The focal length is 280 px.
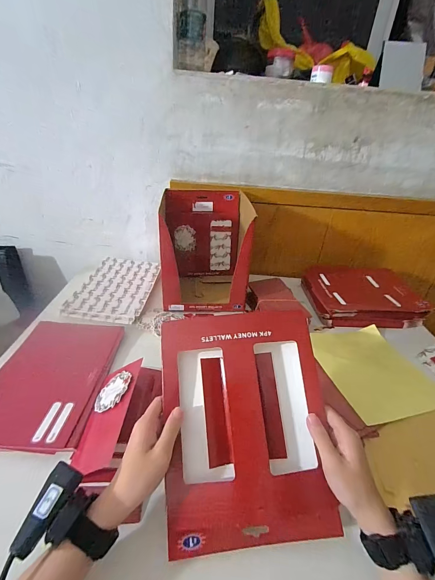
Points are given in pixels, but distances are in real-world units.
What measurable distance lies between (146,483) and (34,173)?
2.813ft

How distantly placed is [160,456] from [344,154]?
0.81 metres

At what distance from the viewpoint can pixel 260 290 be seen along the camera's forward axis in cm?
71.7

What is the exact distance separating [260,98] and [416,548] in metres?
0.83

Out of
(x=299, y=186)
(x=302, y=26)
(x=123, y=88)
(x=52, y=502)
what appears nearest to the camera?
(x=52, y=502)

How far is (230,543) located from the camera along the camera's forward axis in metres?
0.31

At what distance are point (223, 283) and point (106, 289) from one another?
0.31 m

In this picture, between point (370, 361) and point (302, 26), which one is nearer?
point (370, 361)

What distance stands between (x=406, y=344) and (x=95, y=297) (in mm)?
744

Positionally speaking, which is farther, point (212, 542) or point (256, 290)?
point (256, 290)

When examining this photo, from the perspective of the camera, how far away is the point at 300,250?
0.87m

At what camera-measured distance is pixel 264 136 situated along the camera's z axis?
2.390 ft

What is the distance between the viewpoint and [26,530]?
0.25m

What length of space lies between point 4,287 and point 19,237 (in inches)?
6.22

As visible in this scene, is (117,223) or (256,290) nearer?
(256,290)

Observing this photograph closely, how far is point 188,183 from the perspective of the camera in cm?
76.4

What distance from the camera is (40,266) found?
883 mm

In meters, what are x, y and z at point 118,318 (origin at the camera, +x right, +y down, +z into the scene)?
(-0.222, 0.063, 0.627)

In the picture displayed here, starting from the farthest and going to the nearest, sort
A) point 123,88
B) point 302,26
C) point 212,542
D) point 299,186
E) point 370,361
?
point 302,26, point 299,186, point 123,88, point 370,361, point 212,542

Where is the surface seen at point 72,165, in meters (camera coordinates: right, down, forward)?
(-0.399, -0.343, 0.773)

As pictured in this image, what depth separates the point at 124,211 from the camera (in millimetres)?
822

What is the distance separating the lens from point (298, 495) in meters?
0.32

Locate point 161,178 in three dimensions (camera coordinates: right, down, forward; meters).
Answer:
(-0.156, -0.312, 0.780)
